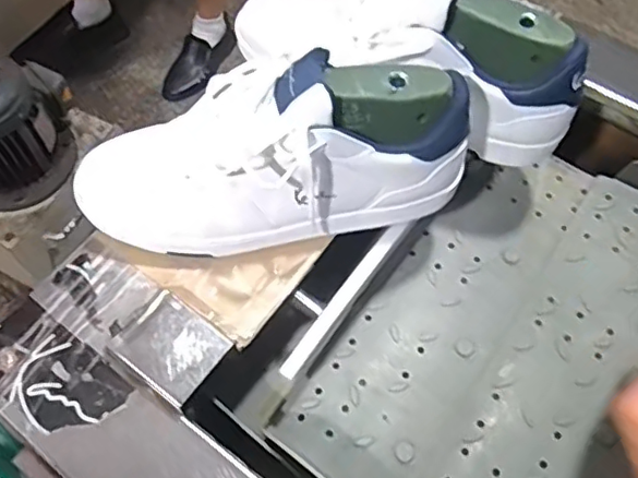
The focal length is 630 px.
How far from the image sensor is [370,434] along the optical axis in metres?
0.496

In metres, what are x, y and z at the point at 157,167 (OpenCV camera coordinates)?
(-0.122, -0.054, 0.466)

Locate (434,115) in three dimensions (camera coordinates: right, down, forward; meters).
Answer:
(0.081, -0.087, 0.439)

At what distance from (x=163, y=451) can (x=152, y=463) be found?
0.033 feet

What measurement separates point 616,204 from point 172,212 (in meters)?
0.403

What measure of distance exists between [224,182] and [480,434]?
272 millimetres

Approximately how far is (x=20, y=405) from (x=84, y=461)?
0.064 m

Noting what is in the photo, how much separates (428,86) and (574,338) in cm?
25.0

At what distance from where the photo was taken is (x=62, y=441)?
429mm

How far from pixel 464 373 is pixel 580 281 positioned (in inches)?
5.28

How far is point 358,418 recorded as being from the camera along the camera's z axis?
50.3 cm

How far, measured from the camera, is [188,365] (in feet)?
1.436

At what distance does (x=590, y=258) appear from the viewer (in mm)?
563

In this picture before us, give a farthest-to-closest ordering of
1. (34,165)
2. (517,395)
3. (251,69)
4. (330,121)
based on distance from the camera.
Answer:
(34,165) → (517,395) → (251,69) → (330,121)

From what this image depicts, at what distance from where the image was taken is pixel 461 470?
47.8 centimetres

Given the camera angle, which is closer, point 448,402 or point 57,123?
point 448,402

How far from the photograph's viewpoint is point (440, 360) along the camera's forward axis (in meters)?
0.523

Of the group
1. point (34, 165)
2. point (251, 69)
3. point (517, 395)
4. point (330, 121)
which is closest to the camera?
point (330, 121)

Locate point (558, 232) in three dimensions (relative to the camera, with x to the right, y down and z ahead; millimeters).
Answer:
(217, -6, 580)

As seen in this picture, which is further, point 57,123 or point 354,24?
point 57,123

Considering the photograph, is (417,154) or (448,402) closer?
(417,154)

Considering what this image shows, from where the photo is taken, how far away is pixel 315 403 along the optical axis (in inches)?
19.99

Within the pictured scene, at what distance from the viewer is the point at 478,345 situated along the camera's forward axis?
0.528m
